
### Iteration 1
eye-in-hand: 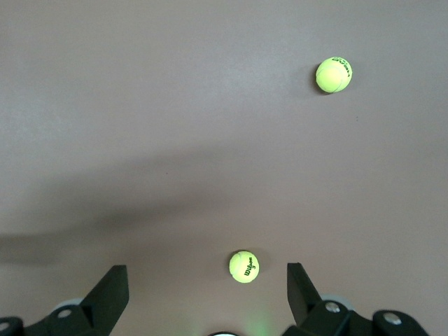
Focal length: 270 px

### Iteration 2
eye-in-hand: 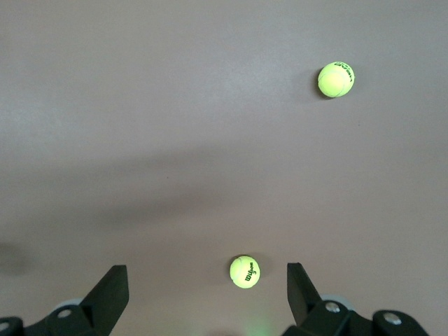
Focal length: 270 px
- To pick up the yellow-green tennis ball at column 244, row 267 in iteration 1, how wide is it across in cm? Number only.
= 6.9
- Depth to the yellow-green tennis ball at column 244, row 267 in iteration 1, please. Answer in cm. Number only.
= 59.4
